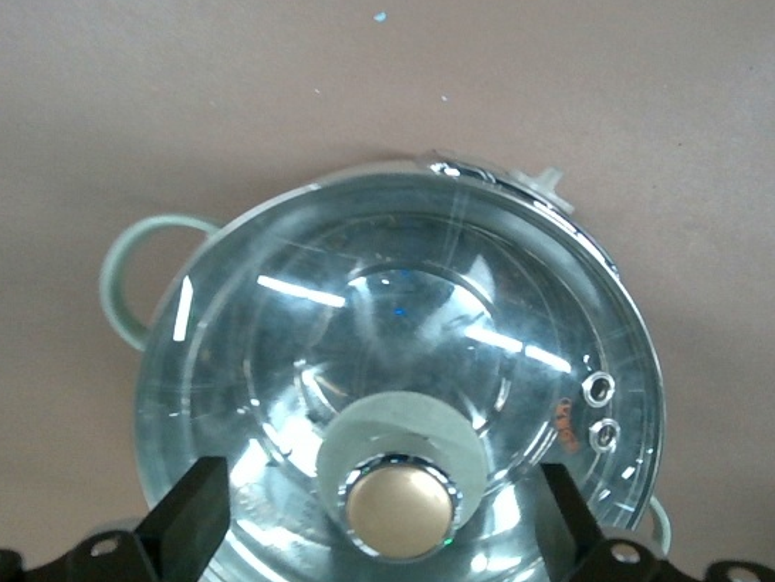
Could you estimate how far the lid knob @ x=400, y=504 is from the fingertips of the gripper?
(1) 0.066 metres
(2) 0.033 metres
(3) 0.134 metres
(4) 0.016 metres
2
